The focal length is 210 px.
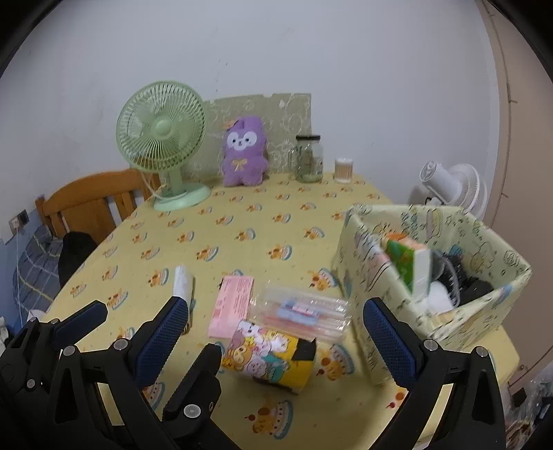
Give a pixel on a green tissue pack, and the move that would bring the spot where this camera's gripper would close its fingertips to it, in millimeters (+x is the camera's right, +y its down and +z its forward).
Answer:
(404, 262), offset (124, -13, 47)

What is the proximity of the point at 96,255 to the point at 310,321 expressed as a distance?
44.6 cm

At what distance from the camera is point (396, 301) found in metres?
0.11

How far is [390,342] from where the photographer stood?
73 mm

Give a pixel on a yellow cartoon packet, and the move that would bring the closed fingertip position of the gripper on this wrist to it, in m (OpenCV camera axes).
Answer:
(270, 356), offset (-0.005, 0.060, 0.025)

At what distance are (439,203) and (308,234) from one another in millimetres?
602

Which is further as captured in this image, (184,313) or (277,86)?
(277,86)

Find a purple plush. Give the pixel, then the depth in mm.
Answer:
(243, 152), 572 mm

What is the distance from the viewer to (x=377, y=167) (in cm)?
70.2

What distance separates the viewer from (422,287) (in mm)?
164

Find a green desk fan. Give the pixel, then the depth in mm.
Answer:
[162,145], 387 mm

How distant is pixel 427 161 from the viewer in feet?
2.21

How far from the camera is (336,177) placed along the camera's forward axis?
615 millimetres

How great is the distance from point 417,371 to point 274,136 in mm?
711

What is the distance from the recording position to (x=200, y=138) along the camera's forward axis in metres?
0.45

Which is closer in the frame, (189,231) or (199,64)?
(189,231)

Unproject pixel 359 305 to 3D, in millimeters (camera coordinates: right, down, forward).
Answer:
(77, 60, 174)

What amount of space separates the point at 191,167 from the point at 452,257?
0.77 m

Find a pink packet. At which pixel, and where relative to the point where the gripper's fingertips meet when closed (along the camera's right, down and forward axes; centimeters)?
[232,306], offset (-4.8, 3.9, 9.6)

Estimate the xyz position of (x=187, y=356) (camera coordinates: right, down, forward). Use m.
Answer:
(-0.088, 0.120, 0.179)

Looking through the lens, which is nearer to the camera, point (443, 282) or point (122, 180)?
point (443, 282)

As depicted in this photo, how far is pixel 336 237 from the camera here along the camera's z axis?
1.156 ft

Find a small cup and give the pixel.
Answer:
(343,170)
